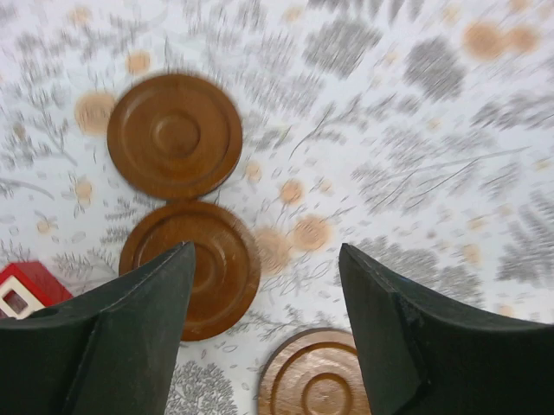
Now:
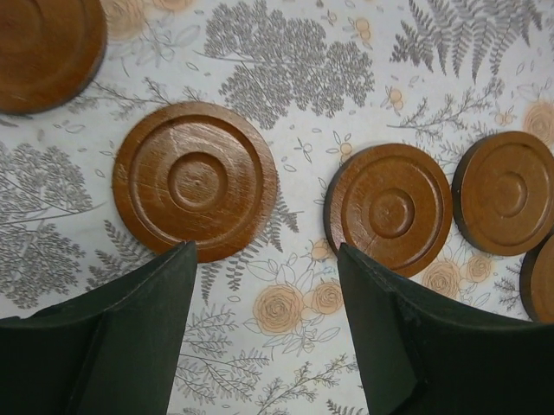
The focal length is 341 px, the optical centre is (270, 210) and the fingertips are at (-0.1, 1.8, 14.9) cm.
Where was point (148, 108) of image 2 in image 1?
[287, 330]
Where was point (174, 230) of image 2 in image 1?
out of view
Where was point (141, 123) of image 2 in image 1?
[282, 344]
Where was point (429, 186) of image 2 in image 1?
out of view
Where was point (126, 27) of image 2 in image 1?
[275, 264]
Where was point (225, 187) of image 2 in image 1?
[350, 404]
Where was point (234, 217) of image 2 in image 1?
out of view
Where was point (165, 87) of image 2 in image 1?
[302, 312]
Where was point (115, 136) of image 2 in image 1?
[260, 354]
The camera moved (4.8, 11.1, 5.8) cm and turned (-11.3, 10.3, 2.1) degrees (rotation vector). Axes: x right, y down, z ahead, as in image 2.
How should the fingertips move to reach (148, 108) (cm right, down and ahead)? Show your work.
In image 1: (287, 330)
Lens distortion: small
Corrected for the turn = (287, 330) rotated by (11.3, -10.3, -2.1) degrees = (229, 259)
Shift in y = 259 - 108 = 151 px
Pixels from centre = 259 - 210 = 49 px
Depth = (focal length · move down - pixels from centre · move ahead) / shift = (341 · 11.1 - 49 · 5.8) / 151 = (3785.1 - 284.2) / 151 = 3500.9 / 151 = 23.2 cm
Right of the camera = (x - centre x) · depth / focal length = (148 - 270) · 23.2 / 341 = -8.3 cm
Down from the camera = (y - centre y) · depth / focal length = (108 - 210) · 23.2 / 341 = -6.9 cm
From the fingertips = (right, down, depth) - fingertips = (-8.3, -6.9, 23.2) - (-0.1, 1.8, 14.9) = (-8.2, -8.7, 8.3) cm
If I closed now, would that point be between the fingertips? no
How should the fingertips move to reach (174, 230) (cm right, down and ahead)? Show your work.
In image 1: out of view, so can't triangulate
Depth ≈ 23.0 cm
Right of the camera = (x - centre x) · depth / focal length = (174 - 270) · 23.0 / 341 = -6.5 cm
Down from the camera = (y - centre y) · depth / focal length = (230 - 210) · 23.0 / 341 = 1.3 cm
From the fingertips = (right, down, depth) - fingertips = (-6.5, 1.3, 23.0) - (-0.1, 1.8, 14.9) = (-6.4, -0.5, 8.1) cm
If I closed now, would that point be between the fingertips? no
